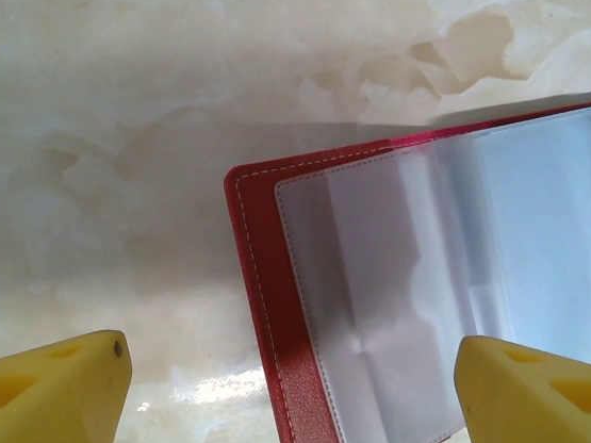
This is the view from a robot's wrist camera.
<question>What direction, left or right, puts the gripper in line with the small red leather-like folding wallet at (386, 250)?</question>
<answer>Right.</answer>
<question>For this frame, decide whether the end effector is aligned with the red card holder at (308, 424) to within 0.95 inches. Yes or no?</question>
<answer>No.</answer>
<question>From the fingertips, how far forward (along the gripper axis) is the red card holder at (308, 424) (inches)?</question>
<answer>Approx. 1.0 inches.</answer>
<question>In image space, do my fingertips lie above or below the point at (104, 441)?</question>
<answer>Above.</answer>
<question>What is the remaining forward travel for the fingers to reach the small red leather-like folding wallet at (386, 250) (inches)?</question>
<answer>Approx. 2.0 inches.</answer>
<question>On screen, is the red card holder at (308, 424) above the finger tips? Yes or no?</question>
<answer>No.</answer>
